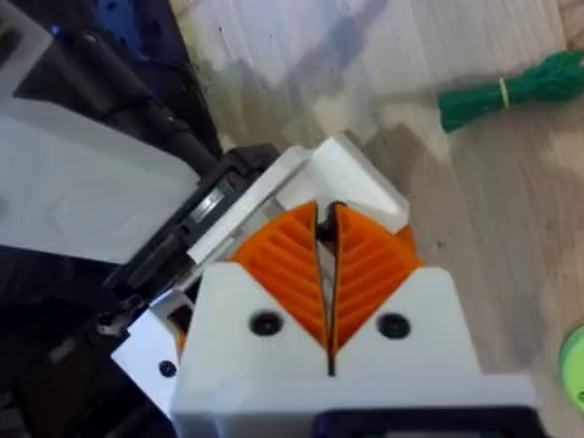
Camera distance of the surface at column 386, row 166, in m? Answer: 0.366 metres or so.
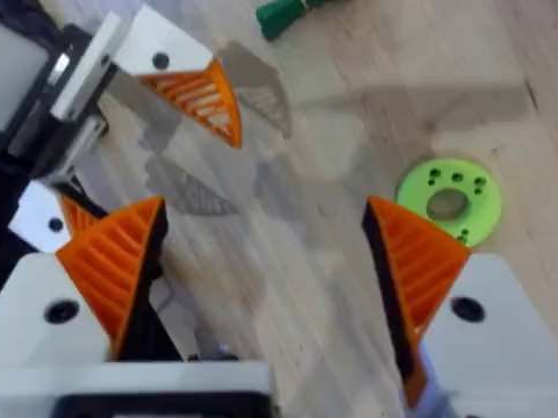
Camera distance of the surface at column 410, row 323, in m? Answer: 0.117 metres or so.
